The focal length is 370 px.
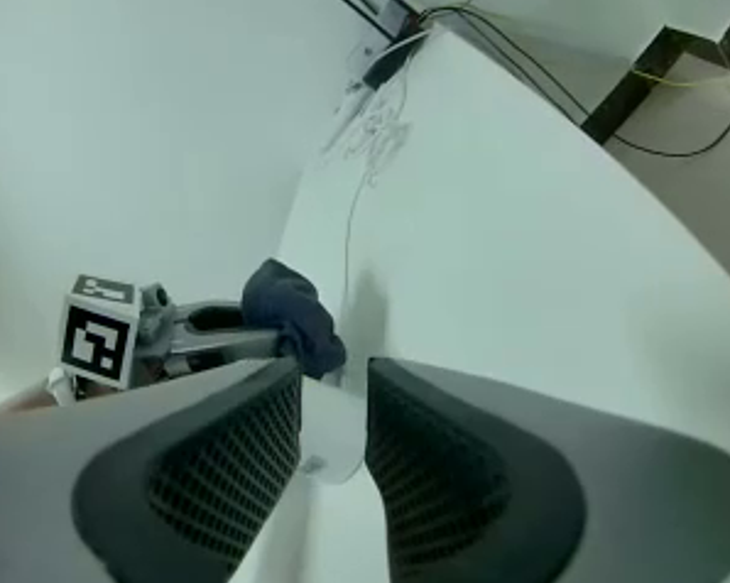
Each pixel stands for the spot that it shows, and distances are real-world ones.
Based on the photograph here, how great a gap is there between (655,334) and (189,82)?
1.197m

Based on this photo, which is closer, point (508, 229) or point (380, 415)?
point (380, 415)

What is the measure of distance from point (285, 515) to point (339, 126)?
839 mm

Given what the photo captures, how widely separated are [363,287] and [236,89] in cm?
88.0

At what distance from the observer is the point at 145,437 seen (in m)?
0.065

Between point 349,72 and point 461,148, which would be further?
point 349,72

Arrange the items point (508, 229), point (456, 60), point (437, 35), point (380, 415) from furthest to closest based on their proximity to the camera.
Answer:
point (437, 35) → point (456, 60) → point (508, 229) → point (380, 415)

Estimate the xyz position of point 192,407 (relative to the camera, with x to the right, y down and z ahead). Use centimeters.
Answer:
(-3.7, 2.7, 8.0)

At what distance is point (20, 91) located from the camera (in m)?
0.875

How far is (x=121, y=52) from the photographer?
32.70 inches

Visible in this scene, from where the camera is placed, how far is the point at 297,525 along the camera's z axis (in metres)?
0.305

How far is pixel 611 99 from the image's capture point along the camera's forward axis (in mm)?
928

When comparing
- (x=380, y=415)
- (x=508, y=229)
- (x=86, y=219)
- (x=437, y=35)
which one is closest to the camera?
(x=380, y=415)

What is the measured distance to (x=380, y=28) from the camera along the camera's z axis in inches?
24.44

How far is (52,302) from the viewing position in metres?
1.622

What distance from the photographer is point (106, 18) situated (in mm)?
750

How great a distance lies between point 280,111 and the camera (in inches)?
39.25

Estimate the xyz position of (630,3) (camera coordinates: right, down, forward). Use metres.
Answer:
(0.733, -0.697, 0.668)

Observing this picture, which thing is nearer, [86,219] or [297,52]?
[297,52]

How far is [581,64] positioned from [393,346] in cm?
103.1

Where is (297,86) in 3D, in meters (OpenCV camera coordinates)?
(-0.195, -0.582, 0.944)

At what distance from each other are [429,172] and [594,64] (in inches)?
35.15

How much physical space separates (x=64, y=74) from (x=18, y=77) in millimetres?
225
